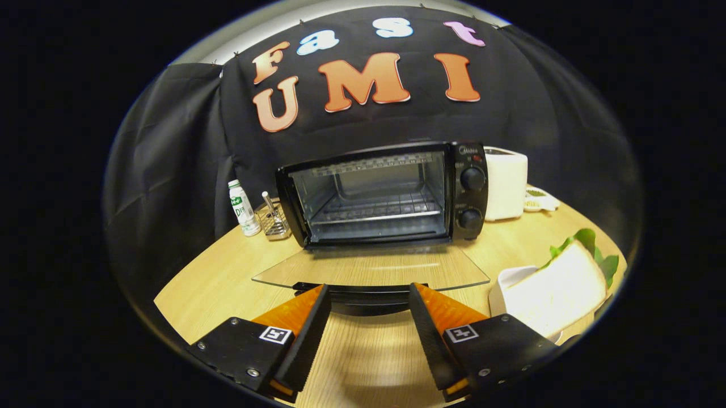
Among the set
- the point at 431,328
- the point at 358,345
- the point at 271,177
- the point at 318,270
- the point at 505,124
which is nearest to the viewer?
the point at 431,328

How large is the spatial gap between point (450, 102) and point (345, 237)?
2.185ft

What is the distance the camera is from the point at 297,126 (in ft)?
2.154

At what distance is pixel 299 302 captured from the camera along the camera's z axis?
10.8 cm

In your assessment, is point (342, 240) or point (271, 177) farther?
point (271, 177)

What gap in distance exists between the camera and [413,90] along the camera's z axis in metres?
0.534

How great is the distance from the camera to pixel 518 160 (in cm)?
25.7

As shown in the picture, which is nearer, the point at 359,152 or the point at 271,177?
the point at 359,152

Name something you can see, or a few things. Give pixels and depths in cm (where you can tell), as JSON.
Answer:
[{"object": "toaster oven", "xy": [381, 194], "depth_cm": 46.7}, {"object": "glass door", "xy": [372, 268]}, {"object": "sandwich", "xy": [558, 292]}, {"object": "white dish", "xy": [505, 283]}]

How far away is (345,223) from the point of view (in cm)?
35.3

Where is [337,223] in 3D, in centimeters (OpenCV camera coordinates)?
(-6.0, 2.6, 35.2)

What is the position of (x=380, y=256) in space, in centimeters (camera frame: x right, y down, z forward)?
(1.8, 8.4, 29.1)

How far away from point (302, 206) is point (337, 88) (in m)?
0.603

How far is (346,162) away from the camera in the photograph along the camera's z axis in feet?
0.828

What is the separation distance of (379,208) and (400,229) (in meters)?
0.096

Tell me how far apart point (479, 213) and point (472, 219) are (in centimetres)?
1.7

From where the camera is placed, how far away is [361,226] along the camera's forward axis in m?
0.344

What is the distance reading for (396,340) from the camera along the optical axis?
0.496 ft
